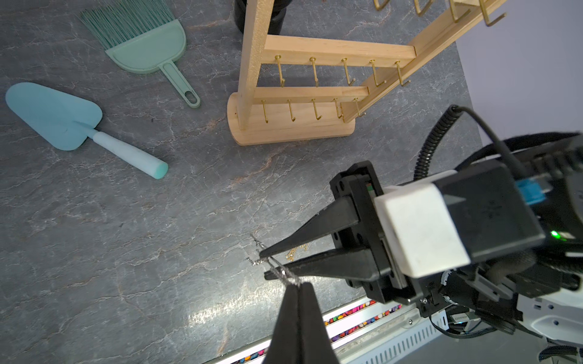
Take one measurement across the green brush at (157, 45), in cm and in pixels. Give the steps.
Real size ≈ 11.3 cm
Edge pixels: (126, 70), (182, 27)
Apparent size = sqrt((182 - 126)^2 + (70 - 27)^2) = 71 px
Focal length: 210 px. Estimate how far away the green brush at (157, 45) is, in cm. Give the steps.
Depth = focal length * real size / apparent size = 210 * 11.3 / 71 = 33.4 cm
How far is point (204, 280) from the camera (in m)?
0.32
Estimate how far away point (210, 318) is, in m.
0.31
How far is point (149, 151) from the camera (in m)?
0.32
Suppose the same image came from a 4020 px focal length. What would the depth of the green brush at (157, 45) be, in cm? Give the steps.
Depth = focal length * real size / apparent size = 4020 * 11.3 / 71 = 639.8 cm
